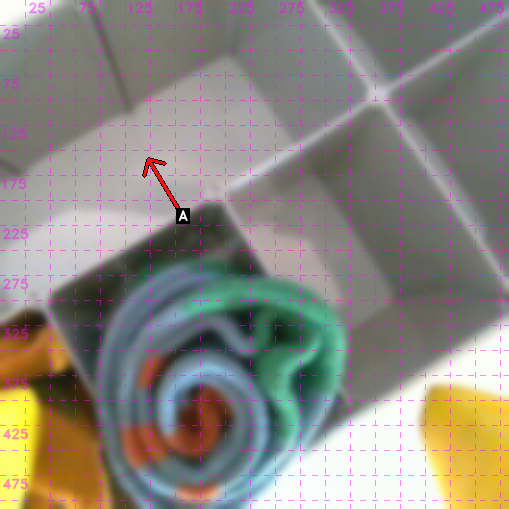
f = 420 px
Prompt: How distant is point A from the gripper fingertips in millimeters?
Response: Approx. 138 mm.

